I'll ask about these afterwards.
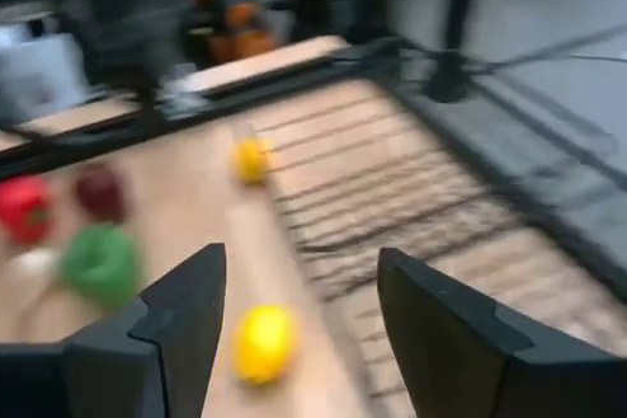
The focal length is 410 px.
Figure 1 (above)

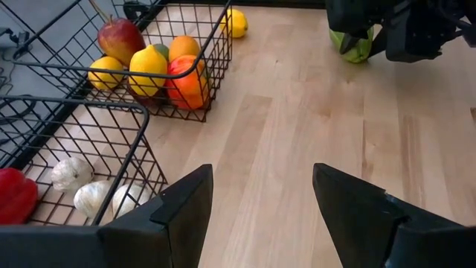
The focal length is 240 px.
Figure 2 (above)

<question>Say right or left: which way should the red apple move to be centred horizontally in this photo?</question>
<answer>right</answer>
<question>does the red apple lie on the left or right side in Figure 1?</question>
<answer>left</answer>
